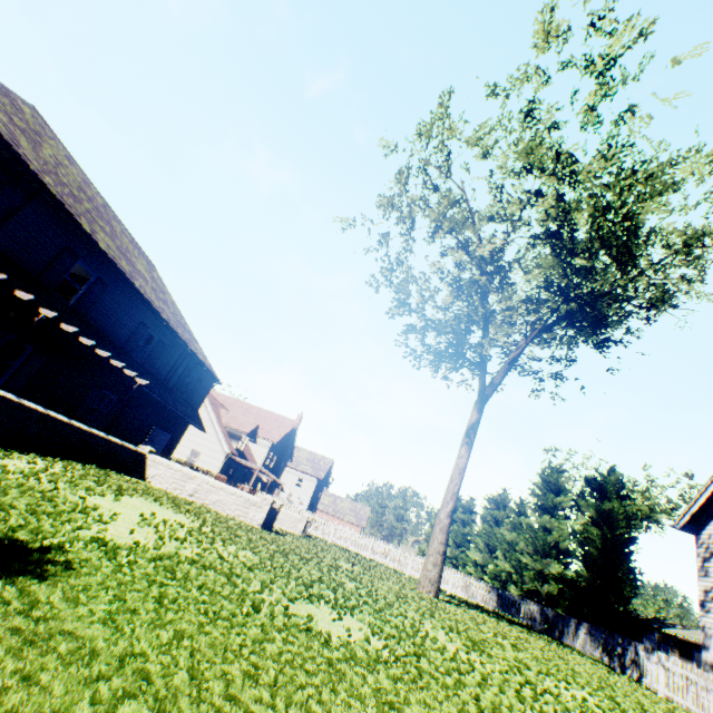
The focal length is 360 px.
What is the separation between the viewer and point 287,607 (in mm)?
4953

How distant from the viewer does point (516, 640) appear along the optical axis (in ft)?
32.7

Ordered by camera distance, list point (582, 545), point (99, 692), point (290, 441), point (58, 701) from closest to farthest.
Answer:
point (58, 701) → point (99, 692) → point (582, 545) → point (290, 441)

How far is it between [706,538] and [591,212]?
13261 mm

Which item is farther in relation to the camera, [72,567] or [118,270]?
[118,270]

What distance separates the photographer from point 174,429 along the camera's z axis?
22.7 metres

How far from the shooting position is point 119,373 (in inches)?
518

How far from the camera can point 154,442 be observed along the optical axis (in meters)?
20.8

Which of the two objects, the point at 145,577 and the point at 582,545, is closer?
the point at 145,577

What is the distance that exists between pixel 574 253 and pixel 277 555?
54.5 feet

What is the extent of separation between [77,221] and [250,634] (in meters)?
14.8

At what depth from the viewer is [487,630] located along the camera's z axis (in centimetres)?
972

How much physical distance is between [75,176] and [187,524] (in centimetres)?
1644

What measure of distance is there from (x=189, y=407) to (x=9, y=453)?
16.0 meters

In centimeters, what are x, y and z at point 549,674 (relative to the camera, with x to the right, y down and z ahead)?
(358, 588, 659)

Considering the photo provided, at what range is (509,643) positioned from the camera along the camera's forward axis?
29.6 feet

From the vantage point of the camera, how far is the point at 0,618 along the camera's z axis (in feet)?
9.04

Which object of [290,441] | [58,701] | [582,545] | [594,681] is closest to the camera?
[58,701]

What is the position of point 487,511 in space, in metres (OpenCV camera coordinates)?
(15.74, 18.69, 42.88)

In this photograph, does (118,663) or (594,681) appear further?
(594,681)

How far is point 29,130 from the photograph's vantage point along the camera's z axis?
12.8 meters

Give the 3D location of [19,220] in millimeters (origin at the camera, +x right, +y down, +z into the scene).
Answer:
(-10827, -4384, 11453)

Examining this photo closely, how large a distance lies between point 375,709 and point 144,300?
17.9 metres
